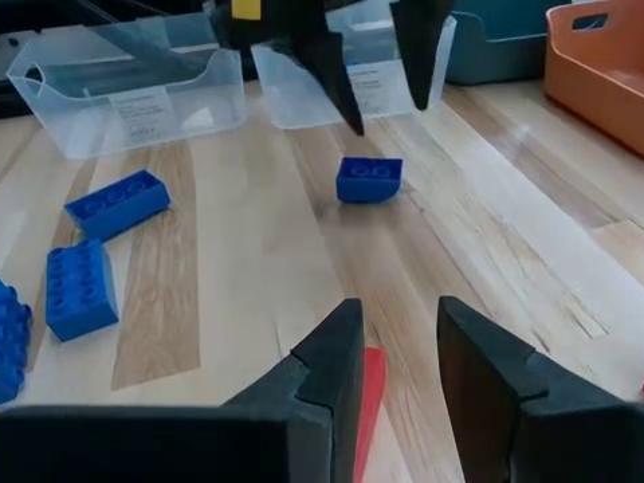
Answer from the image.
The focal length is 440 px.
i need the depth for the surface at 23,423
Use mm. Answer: 38 mm.
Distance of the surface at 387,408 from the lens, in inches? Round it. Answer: 8 in.
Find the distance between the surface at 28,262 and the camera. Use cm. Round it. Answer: 32 cm.
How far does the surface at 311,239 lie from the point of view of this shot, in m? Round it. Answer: 0.31 m.
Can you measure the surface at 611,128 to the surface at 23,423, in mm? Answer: 450 mm.
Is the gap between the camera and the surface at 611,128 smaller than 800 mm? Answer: Yes.
